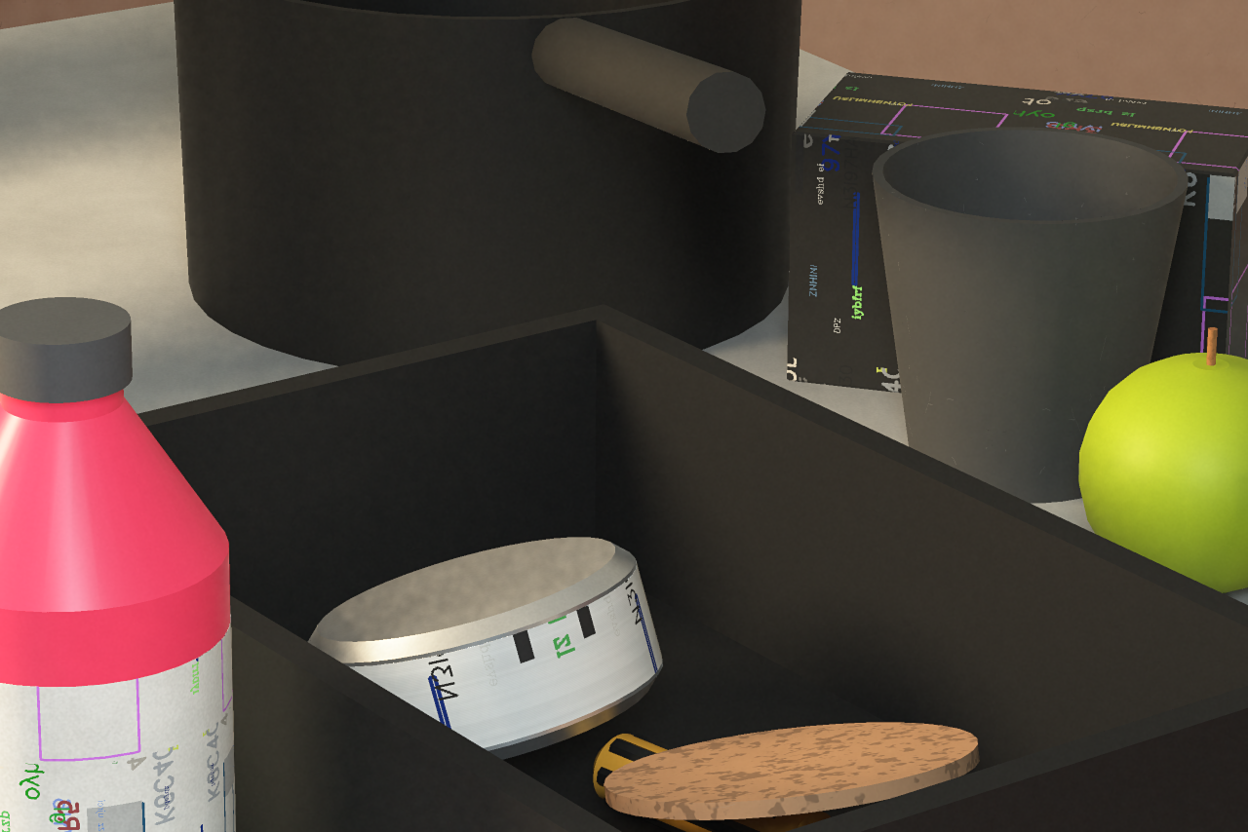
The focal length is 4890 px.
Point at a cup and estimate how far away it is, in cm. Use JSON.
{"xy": [1022, 290], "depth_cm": 136.7}
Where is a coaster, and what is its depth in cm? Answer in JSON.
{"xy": [791, 771], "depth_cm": 113.5}
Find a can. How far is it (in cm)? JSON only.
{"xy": [507, 641], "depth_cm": 117.5}
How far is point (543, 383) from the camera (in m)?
1.32
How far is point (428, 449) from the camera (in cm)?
130.0
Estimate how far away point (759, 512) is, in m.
1.28
